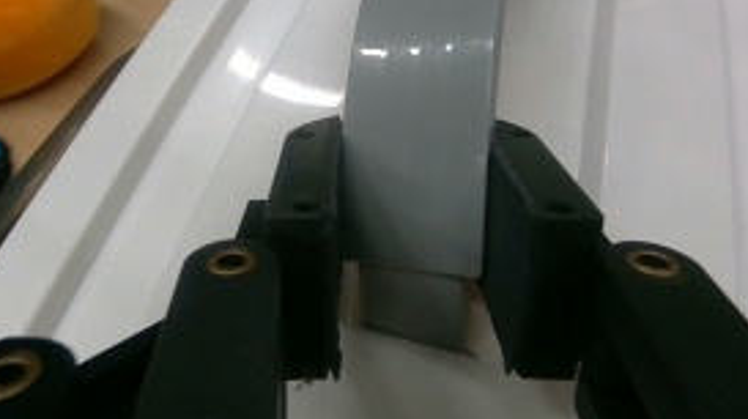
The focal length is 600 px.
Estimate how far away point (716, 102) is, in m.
0.12
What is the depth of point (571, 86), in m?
0.14
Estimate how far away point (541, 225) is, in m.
0.07
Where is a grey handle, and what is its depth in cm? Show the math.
Location: (439, 47)
Edge pixels: (350, 83), (495, 112)
Span in the image = sqrt((495 - 350)**2 + (112 - 83)**2) = 148 px
True span ~ 2.3 cm
Distance = focal length * true span / span in the image = 600 * 2.3 / 148 = 9.3 cm
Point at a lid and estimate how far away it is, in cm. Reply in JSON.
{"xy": [697, 89], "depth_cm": 12.8}
